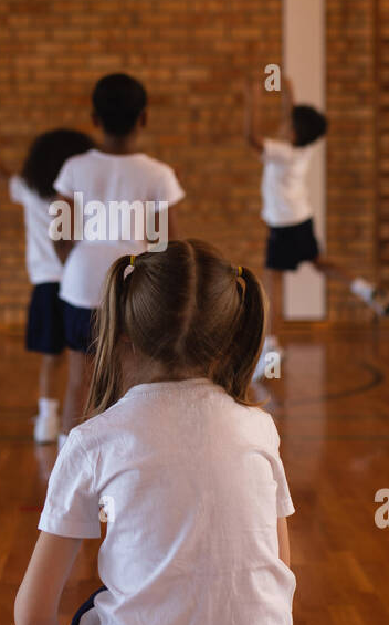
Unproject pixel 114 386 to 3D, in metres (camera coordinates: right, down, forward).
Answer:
(-0.11, 0.10, 1.81)

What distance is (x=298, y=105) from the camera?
740 cm

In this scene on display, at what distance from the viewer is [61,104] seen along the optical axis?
27.9 ft

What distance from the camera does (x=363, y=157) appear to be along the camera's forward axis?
8.61m

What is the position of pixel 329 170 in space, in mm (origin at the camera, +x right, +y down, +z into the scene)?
(900, -947, 8610)

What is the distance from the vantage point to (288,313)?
336 inches

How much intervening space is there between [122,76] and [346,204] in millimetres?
4850

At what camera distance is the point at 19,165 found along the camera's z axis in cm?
852

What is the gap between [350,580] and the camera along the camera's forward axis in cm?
337

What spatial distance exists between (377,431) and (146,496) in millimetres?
3611

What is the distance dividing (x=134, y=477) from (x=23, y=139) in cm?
703

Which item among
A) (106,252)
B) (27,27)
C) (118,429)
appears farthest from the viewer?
(27,27)

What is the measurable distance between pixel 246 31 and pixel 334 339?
2.12 metres

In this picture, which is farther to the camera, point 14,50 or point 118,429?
point 14,50

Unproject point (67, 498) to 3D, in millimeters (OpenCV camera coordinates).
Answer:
(-171, 251, 1733)

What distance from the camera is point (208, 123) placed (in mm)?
8554

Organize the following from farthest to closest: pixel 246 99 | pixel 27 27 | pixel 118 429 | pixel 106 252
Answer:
pixel 27 27 → pixel 246 99 → pixel 106 252 → pixel 118 429

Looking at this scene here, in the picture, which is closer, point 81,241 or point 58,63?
point 81,241

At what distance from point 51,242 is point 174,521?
3173mm

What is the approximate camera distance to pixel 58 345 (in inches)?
194

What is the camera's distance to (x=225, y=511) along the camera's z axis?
1746 mm

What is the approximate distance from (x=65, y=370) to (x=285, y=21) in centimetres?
316

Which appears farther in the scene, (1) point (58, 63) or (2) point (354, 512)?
(1) point (58, 63)
